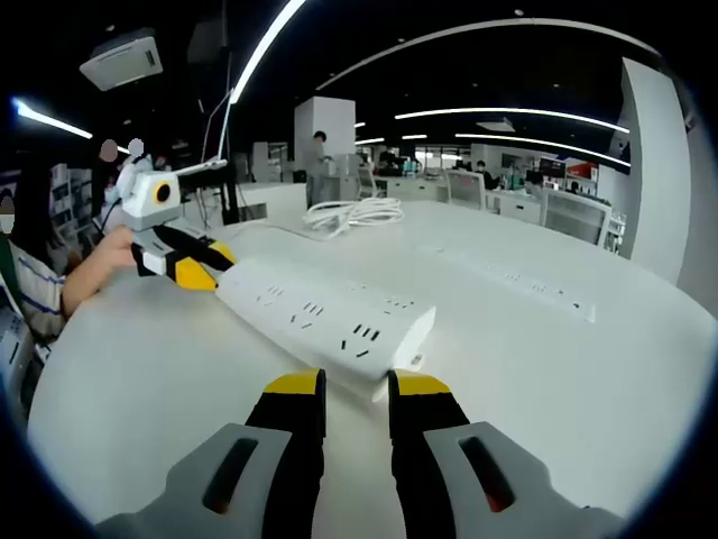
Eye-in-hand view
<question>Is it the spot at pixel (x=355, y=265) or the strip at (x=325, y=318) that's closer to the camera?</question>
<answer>the strip at (x=325, y=318)</answer>
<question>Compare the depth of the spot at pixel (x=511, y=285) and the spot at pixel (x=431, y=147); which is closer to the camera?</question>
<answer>the spot at pixel (x=511, y=285)</answer>
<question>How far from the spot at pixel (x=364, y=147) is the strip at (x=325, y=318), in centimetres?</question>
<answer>568.2 cm</answer>
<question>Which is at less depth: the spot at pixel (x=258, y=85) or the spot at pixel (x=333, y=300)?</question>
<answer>the spot at pixel (x=333, y=300)</answer>
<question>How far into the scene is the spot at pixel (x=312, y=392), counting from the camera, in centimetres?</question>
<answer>8.6 cm</answer>
